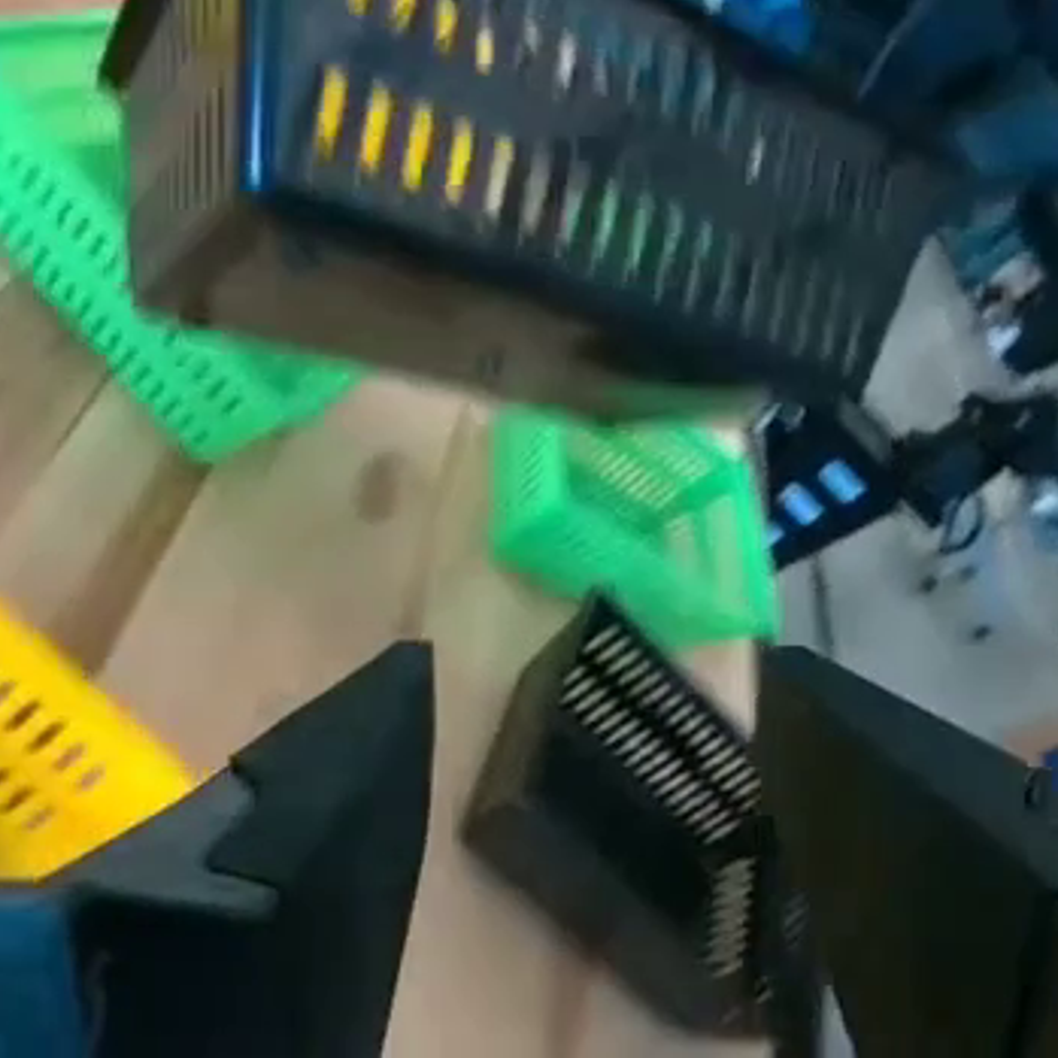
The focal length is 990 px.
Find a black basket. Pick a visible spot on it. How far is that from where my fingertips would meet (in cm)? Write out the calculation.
Where the fingertips would meet: at (616, 692), depth ≈ 11.0 cm
Black basket: at (495, 183), depth ≈ 15.9 cm
Forward = object depth - fingertip depth = 15.9 - 11.0 = 4.9 cm
Right of the fingertips ≈ -1.5 cm
Down from the fingertips ≈ -7.4 cm
Straight-line distance = √(forward² + right² + down²) = √(4.9² + (-1.5)² + (-7.4)²) = 9.0 cm
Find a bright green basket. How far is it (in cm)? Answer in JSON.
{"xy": [616, 541], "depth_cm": 42.7}
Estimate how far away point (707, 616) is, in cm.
47.8
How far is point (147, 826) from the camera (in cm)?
6.6
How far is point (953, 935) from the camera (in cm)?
6.9
